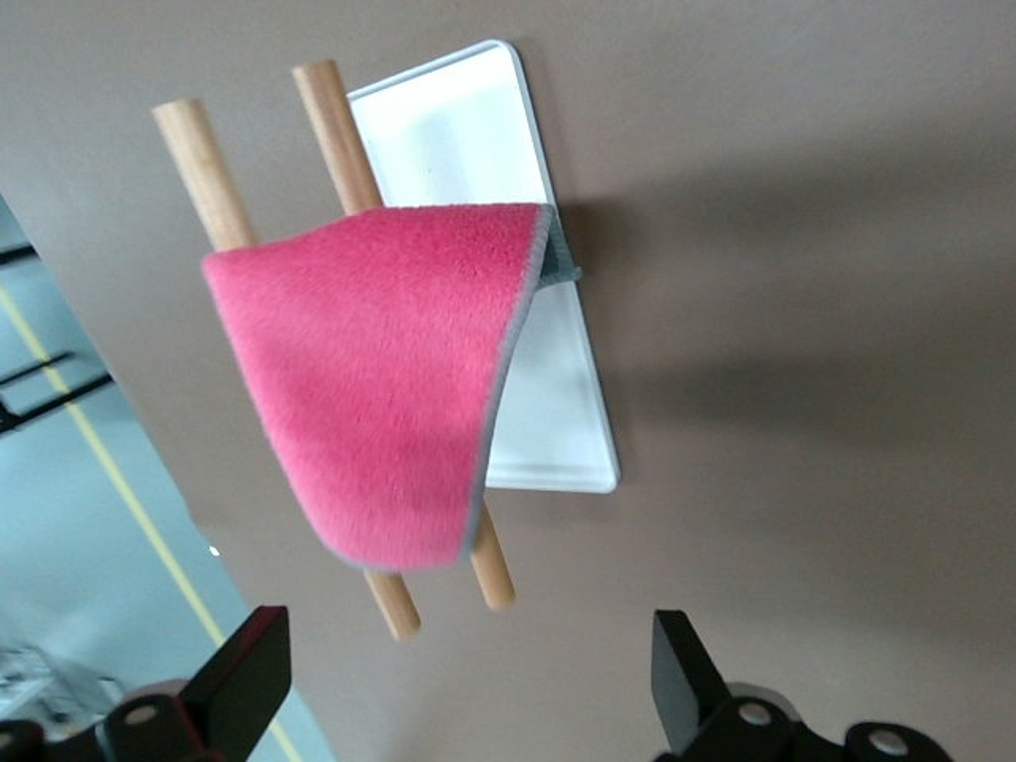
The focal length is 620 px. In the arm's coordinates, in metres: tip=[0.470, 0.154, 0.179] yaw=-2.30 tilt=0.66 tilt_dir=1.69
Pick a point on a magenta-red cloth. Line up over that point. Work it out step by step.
Magenta-red cloth: at (381, 381)
Spot straight below the gripper: (661, 329)
Offset right in the picture ≈ -0.078 m
Offset up in the picture ≈ 0.016 m (measured parallel to the ground, though from here the point appears below the landing spot)
Picture right, in the arm's axes = (cos(yaw), sin(yaw)) = (cos(-2.30), sin(-2.30)) = (-0.666, -0.746)
Picture up, in the arm's axes = (-sin(yaw), cos(yaw)) = (0.746, -0.666)
Move = offset right × picture right + offset up × picture up = -0.078 × (-0.666, -0.746) + 0.016 × (0.746, -0.666) = (0.064, 0.048) m
New position = tip + move = (0.470, 0.154) + (0.064, 0.048) = (0.534, 0.202) m
Length of the move = √(0.064² + 0.048²) = 0.080 m
Already lined up (within 0.02 m)? 0.080 ≥ 0.02, so no
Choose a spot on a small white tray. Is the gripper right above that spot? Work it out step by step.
Small white tray: at (461, 143)
Spot straight below the gripper: (661, 329)
Offset right in the picture ≈ -0.109 m
Offset up in the picture ≈ 0.081 m
Picture right, in the arm's axes = (cos(yaw), sin(yaw)) = (cos(-2.30), sin(-2.30)) = (-0.666, -0.746)
Picture up, in the arm's axes = (-sin(yaw), cos(yaw)) = (0.746, -0.666)
Move = offset right × picture right + offset up × picture up = -0.109 × (-0.666, -0.746) + 0.081 × (0.746, -0.666) = (0.133, 0.027) m
New position = tip + move = (0.470, 0.154) + (0.133, 0.027) = (0.603, 0.181) m
Length of the move = √(0.133² + 0.027²) = 0.136 m
Lined up (within 0.02 m)? 0.136 ≥ 0.02, so no
